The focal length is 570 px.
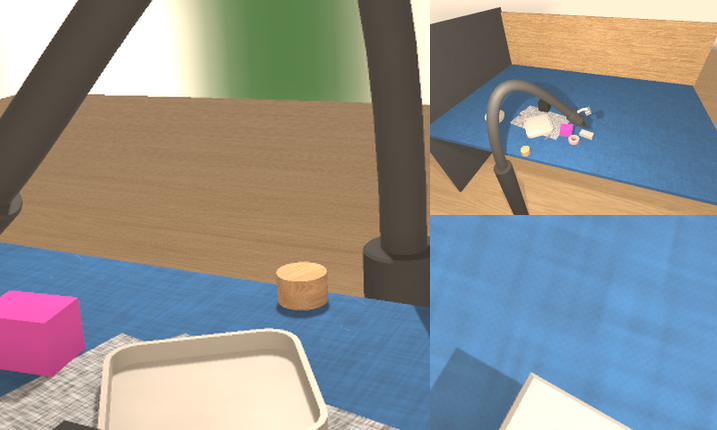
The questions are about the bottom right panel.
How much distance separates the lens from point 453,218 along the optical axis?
0.188 metres

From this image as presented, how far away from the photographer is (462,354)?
172mm

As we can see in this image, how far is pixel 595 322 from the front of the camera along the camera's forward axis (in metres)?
0.186

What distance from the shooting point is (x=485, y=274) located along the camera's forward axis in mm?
183

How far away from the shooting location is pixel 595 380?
0.588 feet

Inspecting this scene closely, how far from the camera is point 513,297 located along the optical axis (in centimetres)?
18.3

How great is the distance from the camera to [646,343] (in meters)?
0.188

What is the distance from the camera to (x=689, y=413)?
0.599ft
